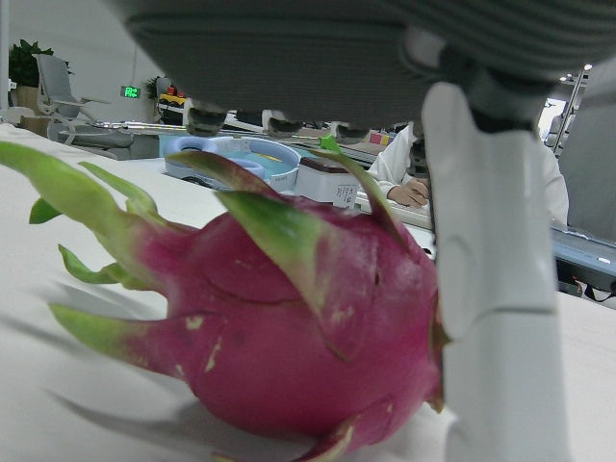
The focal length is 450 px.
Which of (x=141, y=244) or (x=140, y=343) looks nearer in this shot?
(x=140, y=343)

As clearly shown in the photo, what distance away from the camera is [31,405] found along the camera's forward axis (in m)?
0.177

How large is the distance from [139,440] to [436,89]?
0.167 metres

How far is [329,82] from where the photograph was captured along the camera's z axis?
9.1cm

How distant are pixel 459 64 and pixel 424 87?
0.067ft

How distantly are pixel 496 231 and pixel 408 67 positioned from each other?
1.44 inches

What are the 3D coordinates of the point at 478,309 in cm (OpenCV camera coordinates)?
(2.6, 1.2, 6.8)

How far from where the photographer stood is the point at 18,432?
16.4 cm

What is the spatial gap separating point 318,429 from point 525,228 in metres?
0.112

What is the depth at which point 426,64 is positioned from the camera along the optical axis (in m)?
0.079

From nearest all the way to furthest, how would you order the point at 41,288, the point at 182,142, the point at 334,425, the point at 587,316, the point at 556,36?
1. the point at 556,36
2. the point at 334,425
3. the point at 41,288
4. the point at 587,316
5. the point at 182,142

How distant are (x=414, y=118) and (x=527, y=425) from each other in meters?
0.067

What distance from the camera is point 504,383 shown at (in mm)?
65

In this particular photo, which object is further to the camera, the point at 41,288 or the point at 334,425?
the point at 41,288

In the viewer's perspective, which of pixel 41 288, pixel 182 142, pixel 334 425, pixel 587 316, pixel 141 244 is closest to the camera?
pixel 334 425

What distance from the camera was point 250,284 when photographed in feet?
0.481

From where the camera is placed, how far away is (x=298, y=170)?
2.145 ft

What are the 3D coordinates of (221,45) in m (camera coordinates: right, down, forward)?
(-0.016, -0.034, 0.081)

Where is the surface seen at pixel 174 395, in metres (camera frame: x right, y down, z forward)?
(-0.061, 0.074, 0.200)

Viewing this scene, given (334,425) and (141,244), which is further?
(141,244)

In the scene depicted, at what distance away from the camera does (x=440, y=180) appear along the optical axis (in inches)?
2.90

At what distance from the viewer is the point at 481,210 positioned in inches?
2.66
